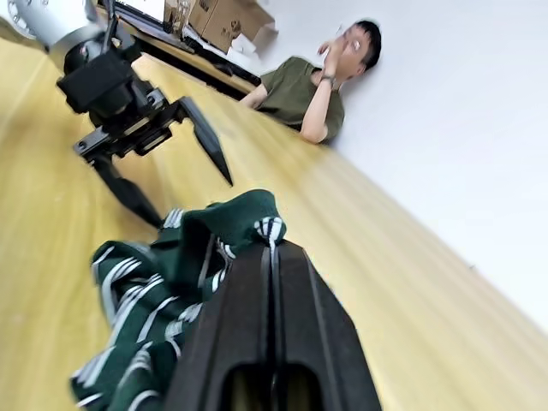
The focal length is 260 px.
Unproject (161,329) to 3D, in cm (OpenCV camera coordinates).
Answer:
(-6.4, 6.1, 14.8)

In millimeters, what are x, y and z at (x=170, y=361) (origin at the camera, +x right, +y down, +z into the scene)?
(-53, 72, 134)

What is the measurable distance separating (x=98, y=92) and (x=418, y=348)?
37.7cm

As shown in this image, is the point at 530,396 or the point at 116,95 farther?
the point at 530,396

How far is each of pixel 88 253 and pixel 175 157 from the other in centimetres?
20.7

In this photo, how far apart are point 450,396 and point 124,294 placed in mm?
311

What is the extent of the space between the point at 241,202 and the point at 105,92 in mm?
140

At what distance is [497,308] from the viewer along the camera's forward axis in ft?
1.646

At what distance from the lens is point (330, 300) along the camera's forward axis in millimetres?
66

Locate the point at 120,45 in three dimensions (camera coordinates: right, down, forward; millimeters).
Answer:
(-124, -142, 208)

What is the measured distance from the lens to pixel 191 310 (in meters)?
0.155

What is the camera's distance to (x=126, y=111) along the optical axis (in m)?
0.198

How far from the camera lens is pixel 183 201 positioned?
300mm

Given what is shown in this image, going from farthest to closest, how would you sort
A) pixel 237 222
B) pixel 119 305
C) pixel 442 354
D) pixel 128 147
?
pixel 442 354 → pixel 128 147 → pixel 119 305 → pixel 237 222

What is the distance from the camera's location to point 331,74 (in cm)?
100.8

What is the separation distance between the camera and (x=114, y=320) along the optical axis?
15.8 centimetres

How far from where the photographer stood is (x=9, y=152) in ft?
0.767

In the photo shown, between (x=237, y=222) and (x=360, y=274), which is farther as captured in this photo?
(x=360, y=274)

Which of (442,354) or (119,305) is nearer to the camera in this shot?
(119,305)

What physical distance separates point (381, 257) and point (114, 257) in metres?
0.394

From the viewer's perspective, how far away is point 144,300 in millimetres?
153

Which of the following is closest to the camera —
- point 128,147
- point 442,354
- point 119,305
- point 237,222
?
point 237,222

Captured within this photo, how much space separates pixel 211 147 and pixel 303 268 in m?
0.175
